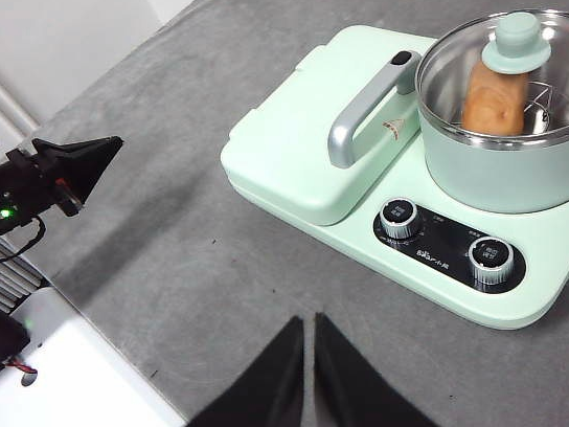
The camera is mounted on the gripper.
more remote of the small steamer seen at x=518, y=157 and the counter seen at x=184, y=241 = counter
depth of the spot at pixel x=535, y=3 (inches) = 24.9
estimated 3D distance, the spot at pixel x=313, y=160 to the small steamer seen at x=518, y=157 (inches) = 7.4
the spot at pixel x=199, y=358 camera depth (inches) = 18.6
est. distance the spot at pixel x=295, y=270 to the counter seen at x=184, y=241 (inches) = 6.1
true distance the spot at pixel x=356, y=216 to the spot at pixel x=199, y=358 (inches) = 8.2
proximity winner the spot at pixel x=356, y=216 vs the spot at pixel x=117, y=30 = spot at pixel x=356, y=216
